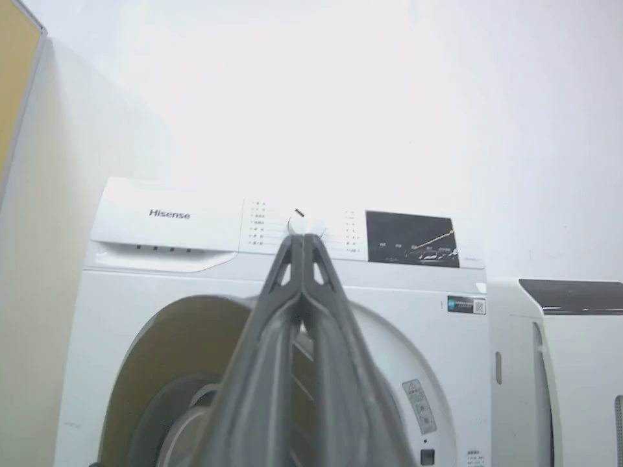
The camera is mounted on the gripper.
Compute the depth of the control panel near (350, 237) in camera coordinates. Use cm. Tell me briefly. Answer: Relative to the camera, the control panel near (350, 237) sits at a depth of 48.1 centimetres.
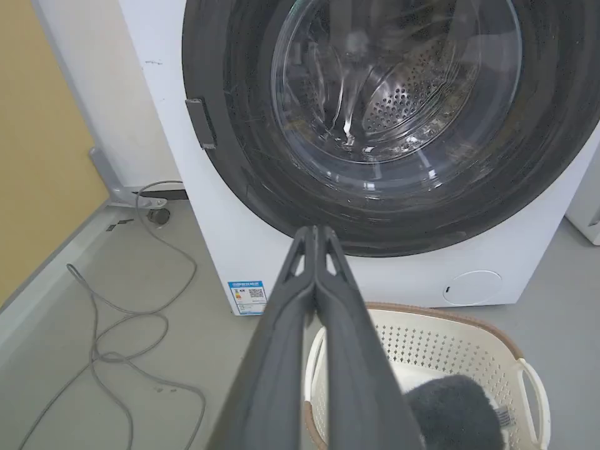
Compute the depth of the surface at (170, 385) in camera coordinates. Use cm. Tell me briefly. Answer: Relative to the camera, the surface at (170, 385) sits at a depth of 61.1 centimetres.
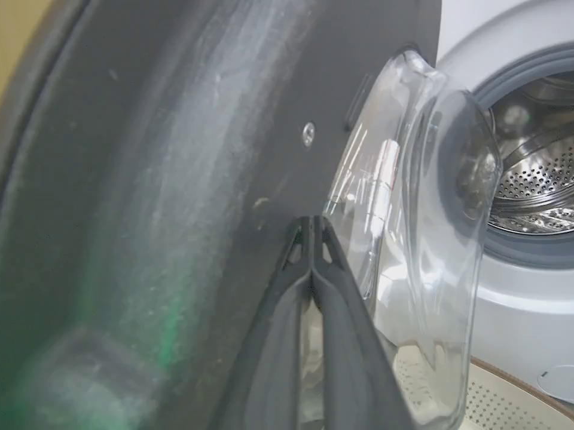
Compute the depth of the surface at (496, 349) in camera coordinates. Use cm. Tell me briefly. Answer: Relative to the camera, the surface at (496, 349) sits at a depth of 53.2 centimetres.
